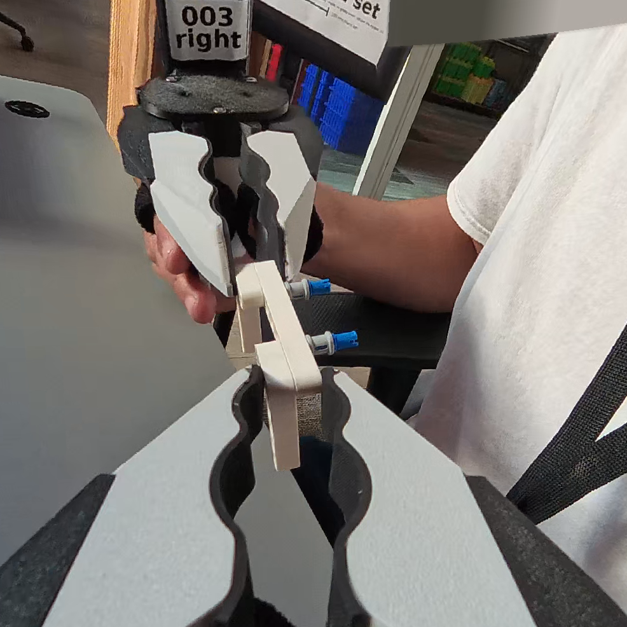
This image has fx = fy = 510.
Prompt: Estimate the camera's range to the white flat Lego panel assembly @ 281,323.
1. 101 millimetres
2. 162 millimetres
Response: 2

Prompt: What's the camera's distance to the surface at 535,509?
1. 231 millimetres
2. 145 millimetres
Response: 1

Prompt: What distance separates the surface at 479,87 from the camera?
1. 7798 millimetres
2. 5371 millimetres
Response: 2

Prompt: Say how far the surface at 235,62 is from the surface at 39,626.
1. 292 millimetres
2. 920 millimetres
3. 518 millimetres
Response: 1

